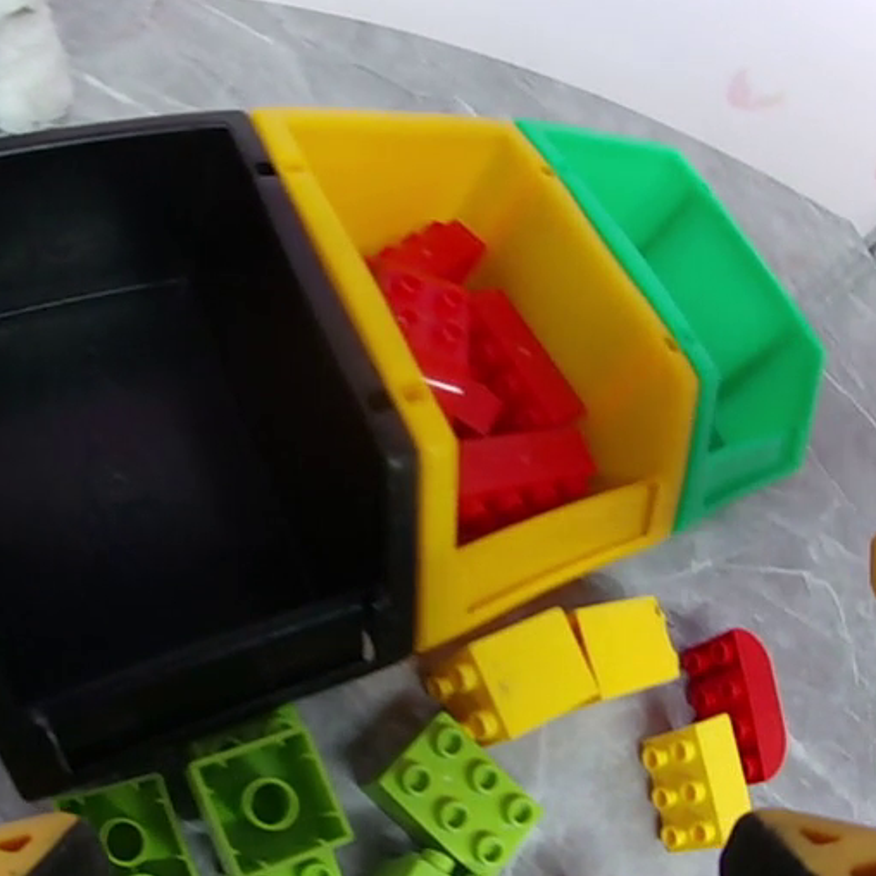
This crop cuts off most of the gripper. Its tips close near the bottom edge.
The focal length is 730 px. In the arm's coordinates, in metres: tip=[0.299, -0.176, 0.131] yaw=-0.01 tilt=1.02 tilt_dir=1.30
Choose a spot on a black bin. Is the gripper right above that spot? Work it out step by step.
Black bin: at (111, 414)
Where the gripper would land: (289, 856)
Offset right in the image ≈ -0.063 m
Offset up in the image ≈ 0.136 m
Image right, in the arm's axes = (cos(yaw), sin(yaw)) = (cos(-0.01), sin(-0.01)) = (1.000, -0.010)
Image up, in the arm's axes = (-sin(yaw), cos(yaw)) = (0.010, 1.000)
Move = offset right × image right + offset up × image up = -0.063 × (1.000, -0.010) + 0.136 × (0.010, 1.000) = (-0.062, 0.137) m
New position = tip + move = (0.299, -0.176) + (-0.062, 0.137) = (0.237, -0.039) m
Length of the move = √((-0.062)² + 0.137²) = 0.150 m
Lined up (within 0.02 m)? 0.150 ≥ 0.02, so no
